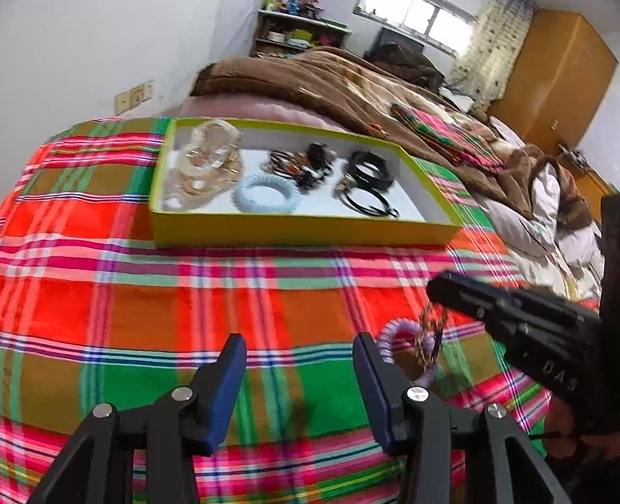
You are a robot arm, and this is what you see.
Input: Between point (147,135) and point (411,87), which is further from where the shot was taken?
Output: point (411,87)
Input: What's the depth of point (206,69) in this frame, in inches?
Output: 17.1
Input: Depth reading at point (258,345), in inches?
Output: 5.9
